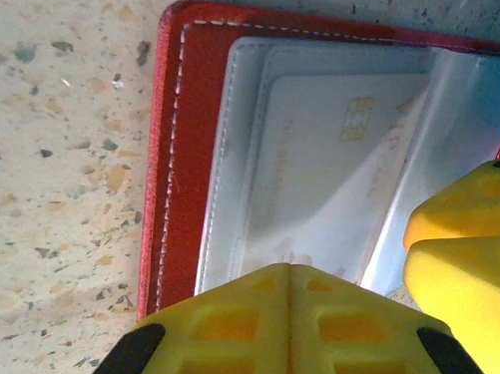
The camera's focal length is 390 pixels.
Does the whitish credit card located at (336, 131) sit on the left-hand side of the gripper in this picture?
No.
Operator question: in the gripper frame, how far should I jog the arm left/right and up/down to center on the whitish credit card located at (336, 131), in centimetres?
1.1 centimetres right, then 3.3 centimetres up.
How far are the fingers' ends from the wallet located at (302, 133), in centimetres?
3.7 centimetres.
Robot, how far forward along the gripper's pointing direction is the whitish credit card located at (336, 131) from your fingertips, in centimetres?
1.7 centimetres.
